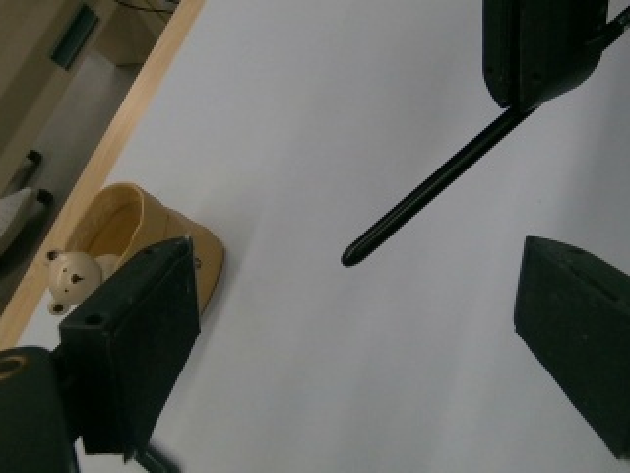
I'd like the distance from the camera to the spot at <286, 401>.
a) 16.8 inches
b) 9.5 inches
b
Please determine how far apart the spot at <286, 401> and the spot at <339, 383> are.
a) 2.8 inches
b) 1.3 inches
b
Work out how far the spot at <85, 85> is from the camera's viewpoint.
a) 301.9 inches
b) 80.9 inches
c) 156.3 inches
b
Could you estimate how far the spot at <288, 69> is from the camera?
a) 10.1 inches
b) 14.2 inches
b
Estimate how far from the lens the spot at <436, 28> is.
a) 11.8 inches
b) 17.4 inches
a
